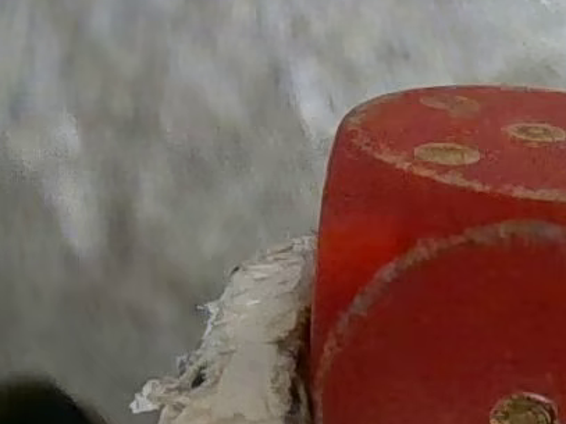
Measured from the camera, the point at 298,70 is 42 cm away.
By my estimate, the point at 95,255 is 49 cm from the camera.
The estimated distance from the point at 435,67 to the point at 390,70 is 2 cm.
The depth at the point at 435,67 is 41 cm.
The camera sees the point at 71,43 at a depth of 43 cm.
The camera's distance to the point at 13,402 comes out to 52 cm.
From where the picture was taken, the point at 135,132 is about 45 cm away.
